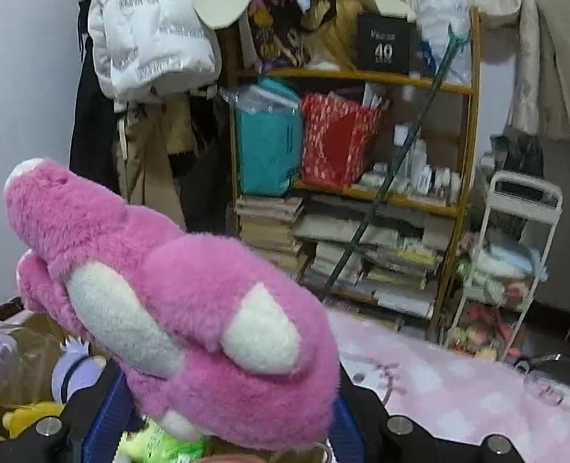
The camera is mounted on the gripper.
(1) What depth would a depth sensor at the camera report for the spot at (143, 151) in cm? Answer in a sentence.
Solution: The scene depth at the spot at (143, 151) is 102.6 cm.
(2) Q: distance between the spot at (228, 379) and the pink plush toy seen at (180, 308) in cm? Answer in a sentence.
Solution: In the real scene, the spot at (228, 379) and the pink plush toy seen at (180, 308) are separated by 2.0 cm, point to point.
(3) Give the 3D distance separating the spot at (244, 426) and the spot at (331, 167). I need it in cm. Answer in a sentence.
Solution: The spot at (244, 426) and the spot at (331, 167) are 94.7 cm apart.
